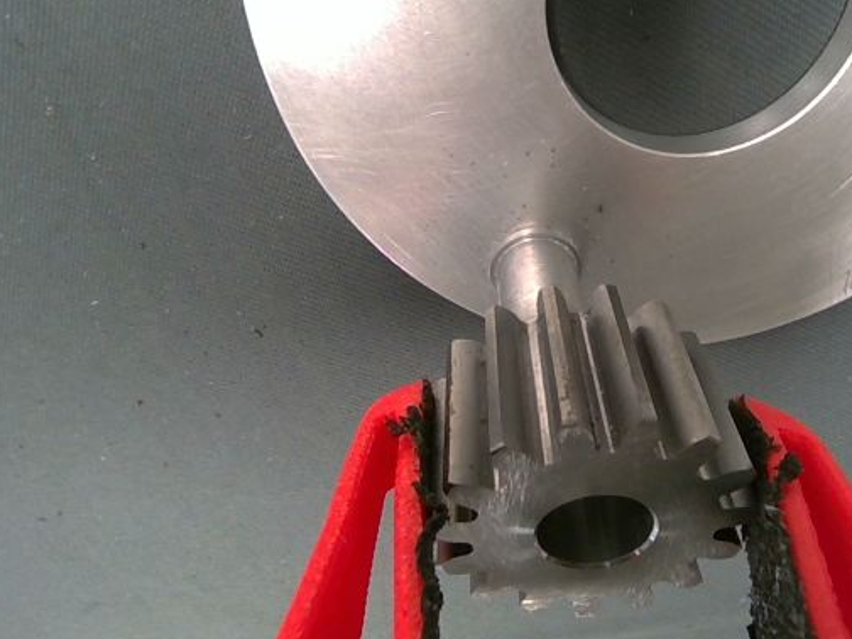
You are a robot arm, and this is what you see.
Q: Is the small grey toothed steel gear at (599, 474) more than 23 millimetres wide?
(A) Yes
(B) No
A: A
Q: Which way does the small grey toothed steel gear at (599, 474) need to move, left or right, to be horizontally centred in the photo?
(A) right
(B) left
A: B
